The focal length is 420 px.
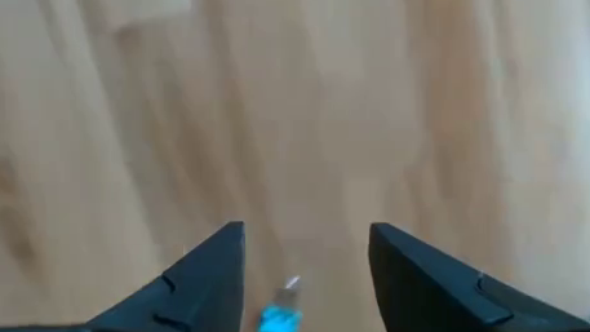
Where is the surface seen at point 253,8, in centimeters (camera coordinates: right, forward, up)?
(-1.7, 17.3, 6.5)

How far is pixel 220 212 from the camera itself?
182mm

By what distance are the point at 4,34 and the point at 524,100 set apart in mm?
229

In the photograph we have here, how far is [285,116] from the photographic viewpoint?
18.3 cm

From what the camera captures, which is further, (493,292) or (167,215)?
(167,215)

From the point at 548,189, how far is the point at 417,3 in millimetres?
115

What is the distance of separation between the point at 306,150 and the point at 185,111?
0.055 meters

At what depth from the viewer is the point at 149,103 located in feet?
0.554

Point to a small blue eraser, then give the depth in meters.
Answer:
(279,319), 0.195 meters

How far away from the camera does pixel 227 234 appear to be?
0.307 feet

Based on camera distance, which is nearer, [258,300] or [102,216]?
[102,216]

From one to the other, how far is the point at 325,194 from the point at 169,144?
0.237 feet

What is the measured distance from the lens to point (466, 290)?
71 millimetres

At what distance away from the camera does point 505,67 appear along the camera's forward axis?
0.665ft

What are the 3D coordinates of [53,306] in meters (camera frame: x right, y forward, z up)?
(-0.103, 0.171, -0.060)

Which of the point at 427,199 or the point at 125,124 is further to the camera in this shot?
the point at 427,199

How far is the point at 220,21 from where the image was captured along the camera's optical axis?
0.171 m

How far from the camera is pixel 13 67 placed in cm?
15.6
